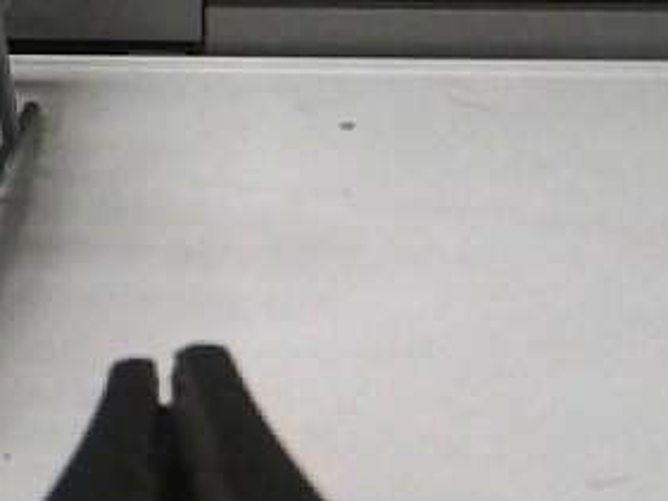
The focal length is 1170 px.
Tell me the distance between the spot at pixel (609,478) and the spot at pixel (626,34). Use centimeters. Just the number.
35.9
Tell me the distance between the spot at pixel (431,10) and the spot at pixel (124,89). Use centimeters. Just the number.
18.9
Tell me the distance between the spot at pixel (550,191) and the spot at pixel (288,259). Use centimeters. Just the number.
14.3
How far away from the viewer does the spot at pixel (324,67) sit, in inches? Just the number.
27.6
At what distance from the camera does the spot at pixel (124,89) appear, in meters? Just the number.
0.665
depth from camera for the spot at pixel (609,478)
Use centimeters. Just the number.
43.3
